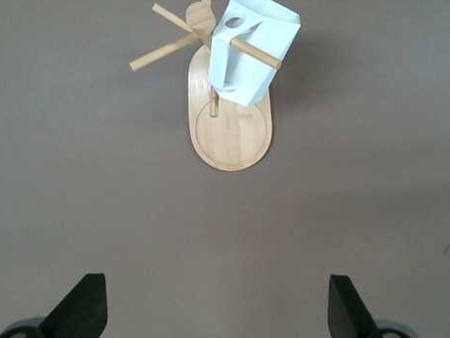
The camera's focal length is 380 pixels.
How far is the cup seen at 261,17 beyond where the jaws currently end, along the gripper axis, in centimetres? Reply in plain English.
Along where the gripper points, the separation between its tips and the cup seen at 261,17 is 21.1 centimetres.
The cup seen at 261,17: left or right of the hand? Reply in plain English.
Aligning the TCP with the cup seen at 261,17 requires a shift to the right.
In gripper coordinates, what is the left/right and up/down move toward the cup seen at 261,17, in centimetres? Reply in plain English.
Aligning the claw with the cup seen at 261,17 in the end effector's frame takes 2.9 centimetres to the right and 17.5 centimetres up.
